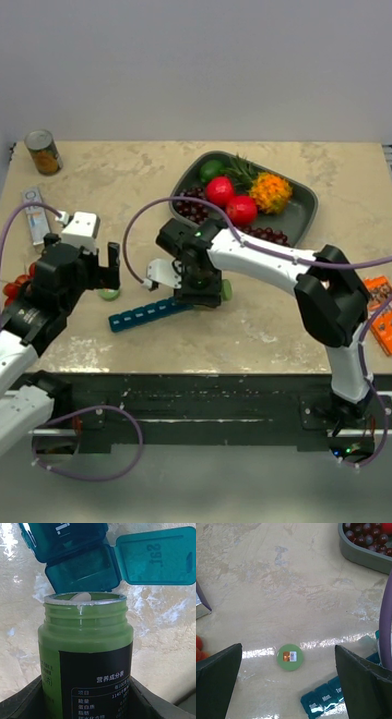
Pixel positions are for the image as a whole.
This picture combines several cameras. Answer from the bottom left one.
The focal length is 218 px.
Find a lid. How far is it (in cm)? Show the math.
Pixel: (159, 556)
Opposite edges: (154, 531), (160, 585)
Apparent size = √((160 − 154)² + (585 − 531)²) = 54 px
Actual size ≈ 2.7 cm
Depth = focal length × actual size / apparent size = 218 × 2.7 / 54 = 10.9 cm
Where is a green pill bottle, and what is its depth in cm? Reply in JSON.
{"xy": [84, 682], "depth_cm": 9.8}
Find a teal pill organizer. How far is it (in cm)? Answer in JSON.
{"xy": [68, 536], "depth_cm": 10.5}
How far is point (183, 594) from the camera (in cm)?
16.0
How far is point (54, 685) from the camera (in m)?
0.104
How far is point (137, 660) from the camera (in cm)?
21.0
